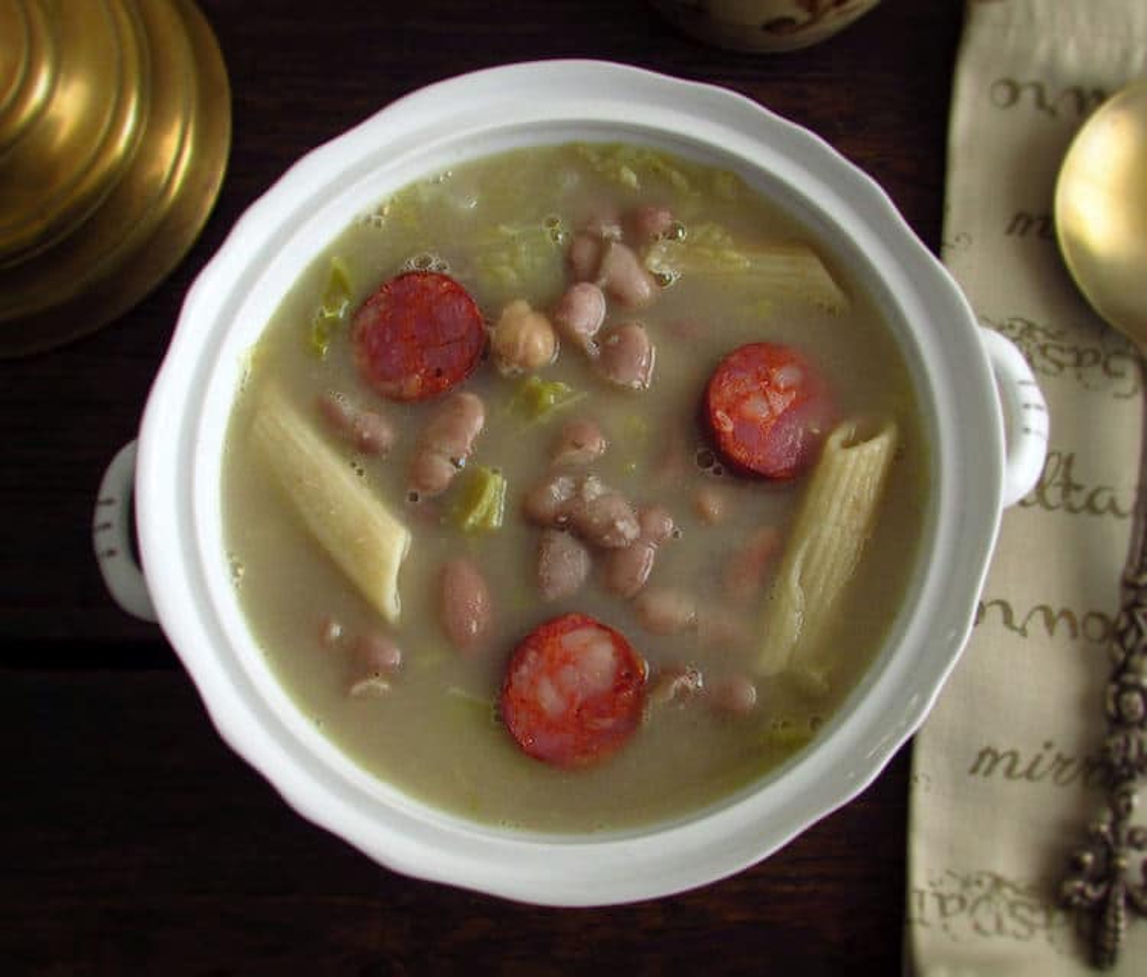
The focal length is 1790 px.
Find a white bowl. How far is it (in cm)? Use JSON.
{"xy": [445, 146], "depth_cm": 38.2}
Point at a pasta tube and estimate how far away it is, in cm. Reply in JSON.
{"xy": [825, 542], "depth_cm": 37.2}
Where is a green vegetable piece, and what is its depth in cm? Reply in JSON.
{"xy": [331, 308], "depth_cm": 38.1}
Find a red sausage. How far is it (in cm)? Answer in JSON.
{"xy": [574, 691], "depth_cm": 36.6}
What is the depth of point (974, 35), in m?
0.43
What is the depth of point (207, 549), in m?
0.37
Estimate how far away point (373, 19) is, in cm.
43.3
